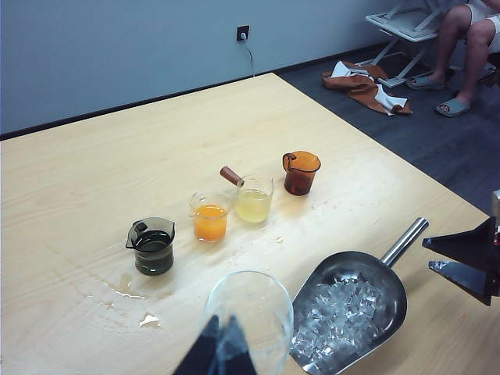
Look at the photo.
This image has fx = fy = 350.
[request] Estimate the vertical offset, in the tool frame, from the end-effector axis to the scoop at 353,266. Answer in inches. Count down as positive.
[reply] 9.8
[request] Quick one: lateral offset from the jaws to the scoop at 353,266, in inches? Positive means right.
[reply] 5.5
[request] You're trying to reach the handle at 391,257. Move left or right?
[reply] right
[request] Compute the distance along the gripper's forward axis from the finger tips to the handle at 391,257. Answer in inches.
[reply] 12.6
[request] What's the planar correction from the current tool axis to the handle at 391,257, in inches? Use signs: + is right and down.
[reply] 7.6, 9.5
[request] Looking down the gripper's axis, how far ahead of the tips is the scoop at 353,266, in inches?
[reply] 12.2
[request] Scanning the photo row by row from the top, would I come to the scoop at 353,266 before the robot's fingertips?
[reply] yes
